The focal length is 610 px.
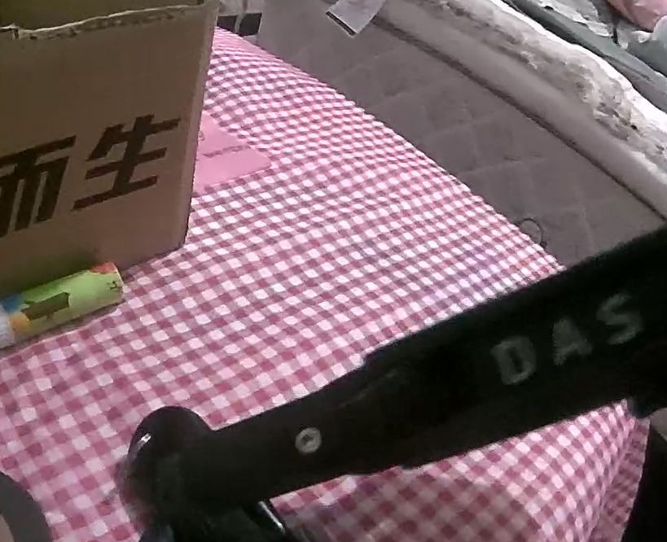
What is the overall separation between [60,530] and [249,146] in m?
0.22

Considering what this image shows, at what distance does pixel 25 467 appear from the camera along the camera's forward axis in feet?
0.50

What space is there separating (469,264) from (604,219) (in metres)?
0.31

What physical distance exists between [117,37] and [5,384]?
4.48 inches

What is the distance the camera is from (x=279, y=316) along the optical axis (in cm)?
22.4

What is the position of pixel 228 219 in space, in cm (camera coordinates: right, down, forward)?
(-4.5, -2.3, 26.2)

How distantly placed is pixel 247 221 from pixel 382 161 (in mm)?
105

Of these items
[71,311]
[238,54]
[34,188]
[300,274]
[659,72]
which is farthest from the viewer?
[659,72]

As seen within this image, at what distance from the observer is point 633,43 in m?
0.84

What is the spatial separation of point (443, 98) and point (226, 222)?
425 millimetres

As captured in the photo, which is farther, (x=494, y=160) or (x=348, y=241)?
(x=494, y=160)

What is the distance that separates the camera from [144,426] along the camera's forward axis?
15.5 centimetres

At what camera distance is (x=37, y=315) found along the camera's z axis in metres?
0.18

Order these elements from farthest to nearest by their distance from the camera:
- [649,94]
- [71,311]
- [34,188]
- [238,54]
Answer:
[649,94] > [238,54] > [71,311] > [34,188]

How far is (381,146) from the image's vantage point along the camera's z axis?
0.36m

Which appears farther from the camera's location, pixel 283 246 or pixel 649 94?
pixel 649 94

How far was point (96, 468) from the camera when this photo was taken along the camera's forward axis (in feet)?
0.52

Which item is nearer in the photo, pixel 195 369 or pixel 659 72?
pixel 195 369

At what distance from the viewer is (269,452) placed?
111 mm

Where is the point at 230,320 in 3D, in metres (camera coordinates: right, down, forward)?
(-0.037, 0.018, 0.216)

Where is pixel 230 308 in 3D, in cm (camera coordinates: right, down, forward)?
(-3.8, 1.3, 22.1)

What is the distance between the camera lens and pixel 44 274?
0.19 metres

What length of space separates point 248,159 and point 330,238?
0.07m
